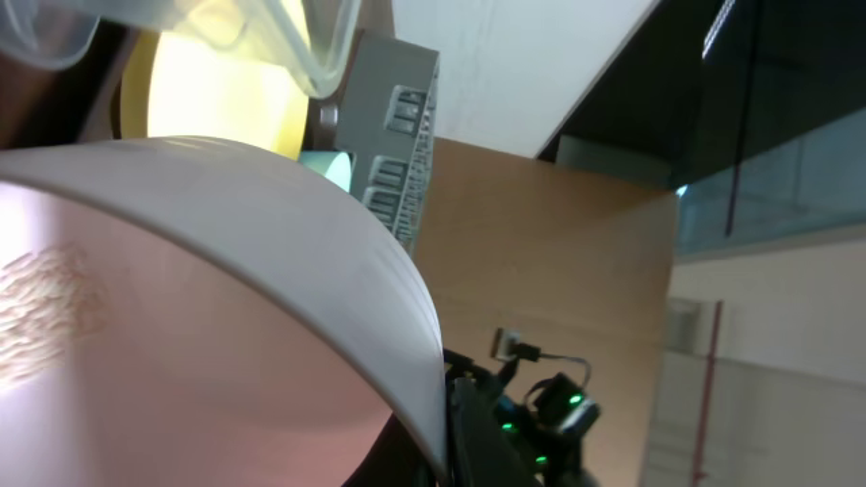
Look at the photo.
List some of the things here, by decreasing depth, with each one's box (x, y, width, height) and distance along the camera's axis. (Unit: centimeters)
1. yellow round container: [120, 32, 189, 128]; 21.9 cm
2. clear plastic container: [0, 0, 99, 69]; 15.1 cm

